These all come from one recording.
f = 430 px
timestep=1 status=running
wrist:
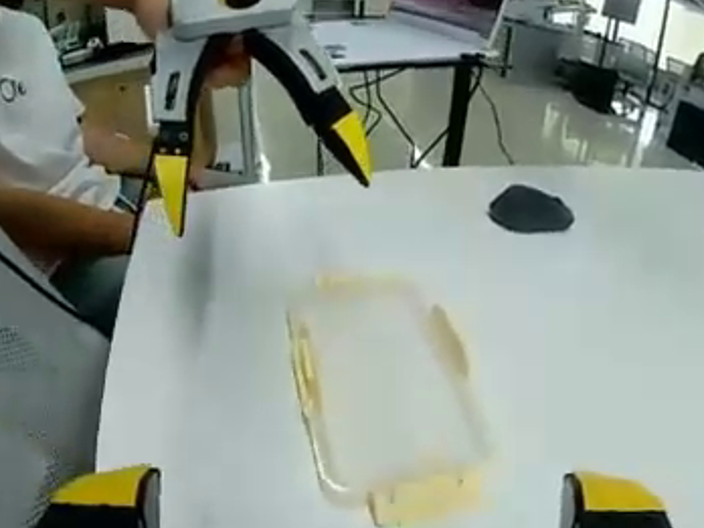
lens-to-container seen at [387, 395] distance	27.5 centimetres
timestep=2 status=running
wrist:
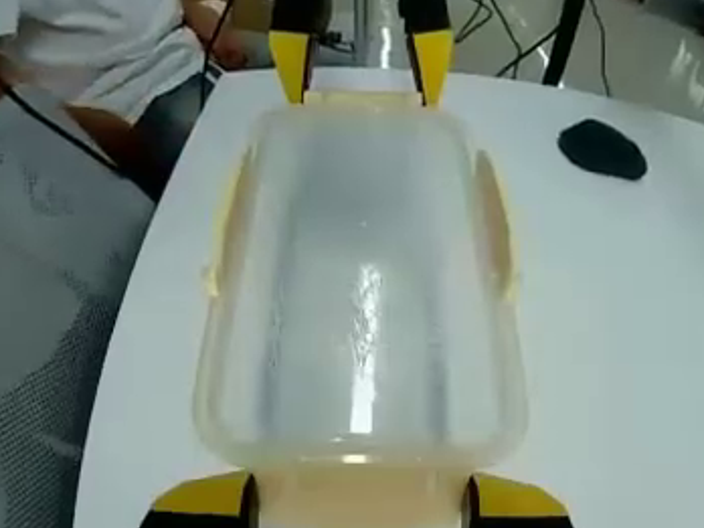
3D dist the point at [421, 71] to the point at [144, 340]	25.1 centimetres
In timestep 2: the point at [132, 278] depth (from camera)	30.4 centimetres
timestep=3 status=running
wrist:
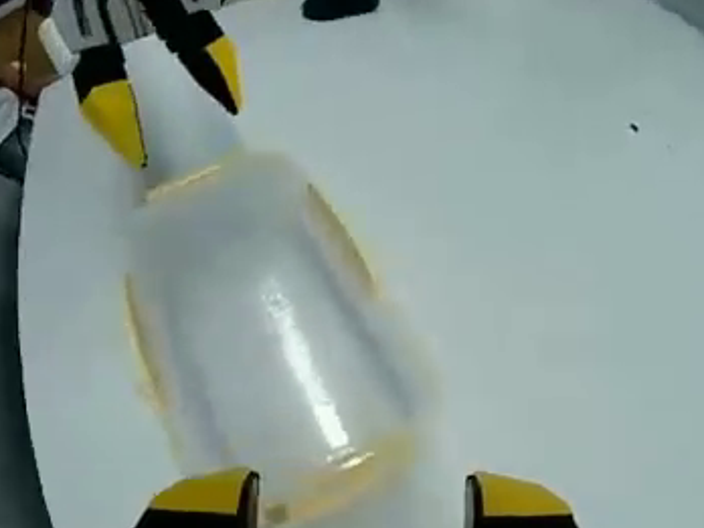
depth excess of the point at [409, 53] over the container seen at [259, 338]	17.6 centimetres
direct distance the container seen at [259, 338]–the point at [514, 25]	51.5 centimetres
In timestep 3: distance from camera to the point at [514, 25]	48.1 centimetres
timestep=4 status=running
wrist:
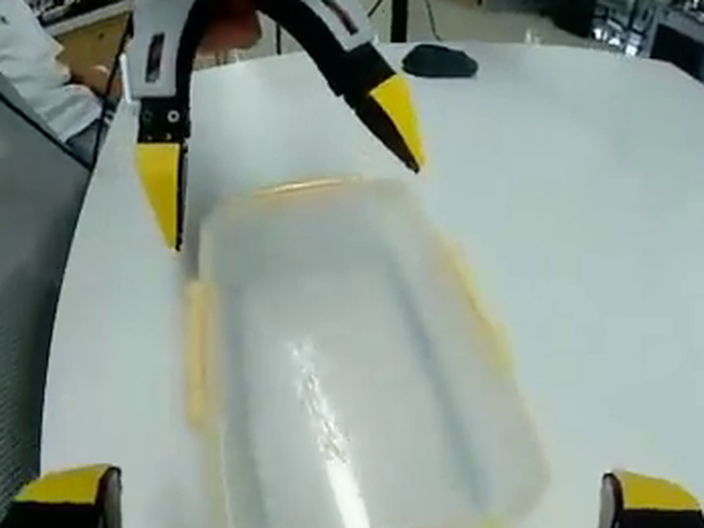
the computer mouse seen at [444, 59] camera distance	50.4 centimetres
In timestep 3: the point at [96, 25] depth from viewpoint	16.7 centimetres
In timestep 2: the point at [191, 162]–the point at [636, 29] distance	394.0 centimetres
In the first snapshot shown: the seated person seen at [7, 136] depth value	49.7 centimetres
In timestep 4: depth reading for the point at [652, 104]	52.4 centimetres
